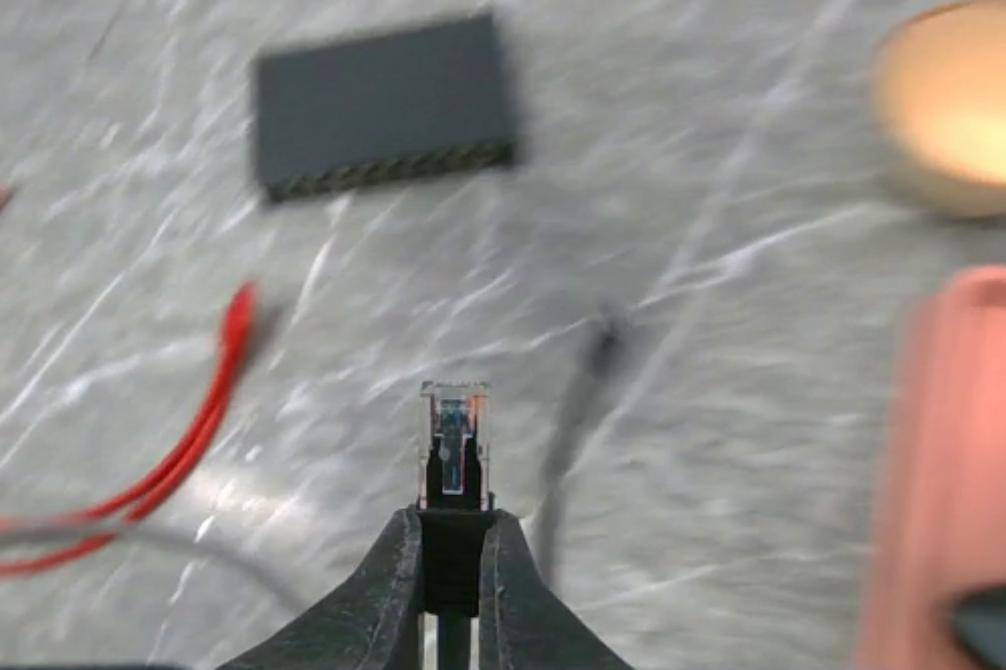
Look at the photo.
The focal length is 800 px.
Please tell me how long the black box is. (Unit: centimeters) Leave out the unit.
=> 15.1
